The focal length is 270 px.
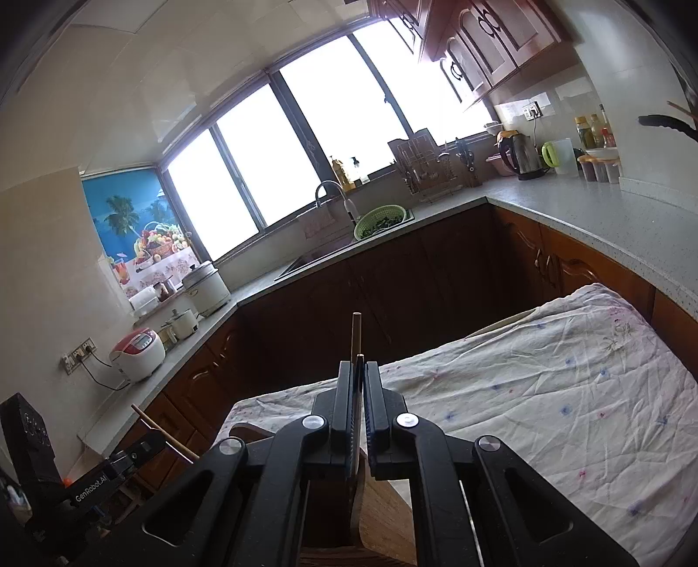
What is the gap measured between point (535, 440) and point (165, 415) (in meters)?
1.176

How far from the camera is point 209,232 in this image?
6.971 ft

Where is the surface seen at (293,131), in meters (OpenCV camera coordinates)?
(-0.452, -1.255, 1.684)

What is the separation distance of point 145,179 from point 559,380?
277.2 cm

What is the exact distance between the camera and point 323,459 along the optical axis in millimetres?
69

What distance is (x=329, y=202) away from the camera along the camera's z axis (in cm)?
168.1

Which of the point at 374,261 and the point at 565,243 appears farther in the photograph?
the point at 374,261

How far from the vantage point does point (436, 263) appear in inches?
46.93

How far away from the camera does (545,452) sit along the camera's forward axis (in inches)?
7.34

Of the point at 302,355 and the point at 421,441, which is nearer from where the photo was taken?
the point at 421,441

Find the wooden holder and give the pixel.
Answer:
[384,514]

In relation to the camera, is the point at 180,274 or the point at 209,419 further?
the point at 180,274

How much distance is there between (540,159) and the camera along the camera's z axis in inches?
36.66

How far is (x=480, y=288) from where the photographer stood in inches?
47.28

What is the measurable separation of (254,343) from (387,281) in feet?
2.797

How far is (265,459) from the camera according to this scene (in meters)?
0.061

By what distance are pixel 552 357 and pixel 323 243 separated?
65.28 inches

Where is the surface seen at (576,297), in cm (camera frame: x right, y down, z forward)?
(36.4, -0.4, 33.0)
